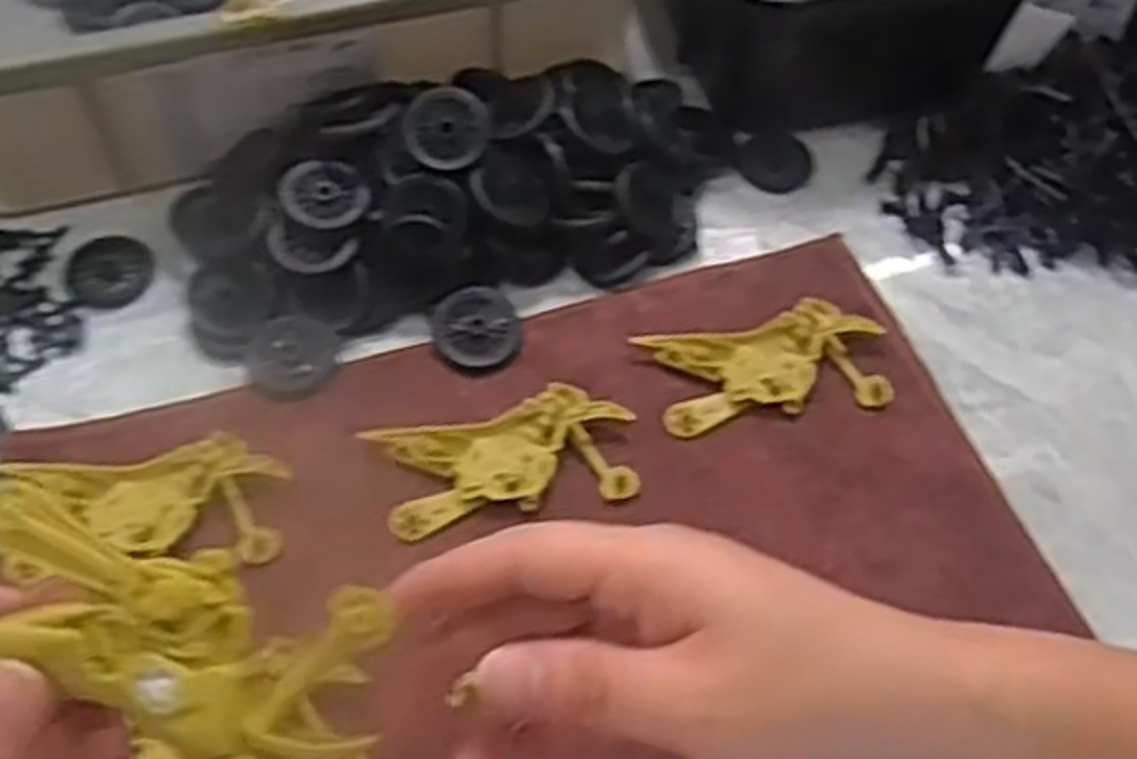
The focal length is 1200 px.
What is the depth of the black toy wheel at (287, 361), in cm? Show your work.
Opposite edges: (244, 354), (341, 354)
Actual span ≈ 4.1 cm
Apparent span = 341 − 244 = 97 px
Distance from the camera = focal length × actual span / apparent span = 1200 × 4.1 / 97 = 50.7 cm
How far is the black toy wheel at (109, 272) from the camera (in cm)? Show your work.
Opposite edges: (63, 271), (156, 271)
Actual span ≈ 4.2 cm
Apparent span = 156 − 63 = 93 px
Distance from the camera = focal length × actual span / apparent span = 1200 × 4.2 / 93 = 54.2 cm
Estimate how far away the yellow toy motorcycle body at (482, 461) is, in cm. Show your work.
Opposite edges: (396, 462), (635, 415)
Actual span ≈ 10.0 cm
Apparent span = √((635 − 396)² + (462 − 415)²) = 244 px
Distance from the camera = focal length × actual span / apparent span = 1200 × 10.0 / 244 = 49.2 cm
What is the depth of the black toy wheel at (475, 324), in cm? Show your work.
Opposite edges: (429, 329), (523, 329)
Actual span ≈ 4.1 cm
Apparent span = 523 − 429 = 94 px
Distance from the camera = focal length × actual span / apparent span = 1200 × 4.1 / 94 = 52.3 cm
